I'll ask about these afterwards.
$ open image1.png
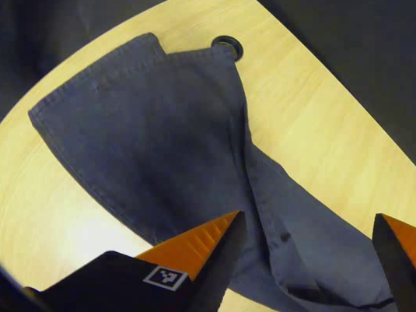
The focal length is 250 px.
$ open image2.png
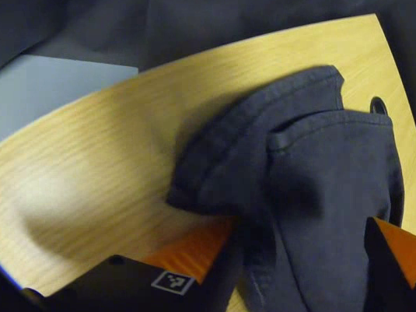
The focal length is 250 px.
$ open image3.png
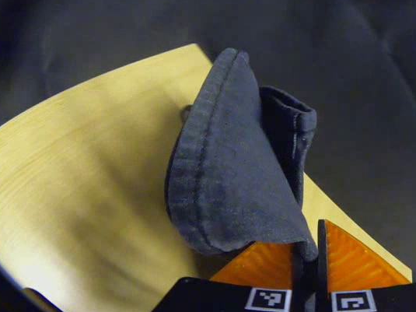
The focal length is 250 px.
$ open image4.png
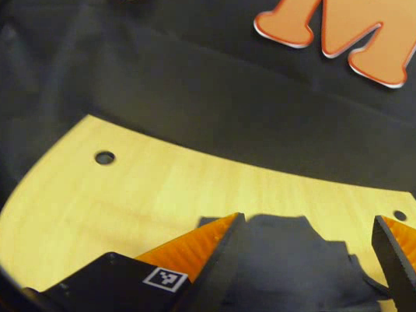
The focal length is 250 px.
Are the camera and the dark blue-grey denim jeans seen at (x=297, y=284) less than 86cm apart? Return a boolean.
True
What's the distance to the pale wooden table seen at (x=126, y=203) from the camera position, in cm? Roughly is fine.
58
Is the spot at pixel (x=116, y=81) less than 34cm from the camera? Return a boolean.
False
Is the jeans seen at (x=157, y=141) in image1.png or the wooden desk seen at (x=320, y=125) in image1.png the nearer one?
jeans
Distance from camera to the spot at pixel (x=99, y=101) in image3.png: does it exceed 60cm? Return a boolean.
False
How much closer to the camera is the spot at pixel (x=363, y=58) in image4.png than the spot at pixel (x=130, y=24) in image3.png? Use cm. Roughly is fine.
16
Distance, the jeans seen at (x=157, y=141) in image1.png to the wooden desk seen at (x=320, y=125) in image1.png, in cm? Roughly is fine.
29
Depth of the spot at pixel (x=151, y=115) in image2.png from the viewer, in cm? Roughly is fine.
13
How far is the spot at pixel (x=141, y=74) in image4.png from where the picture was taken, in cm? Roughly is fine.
62
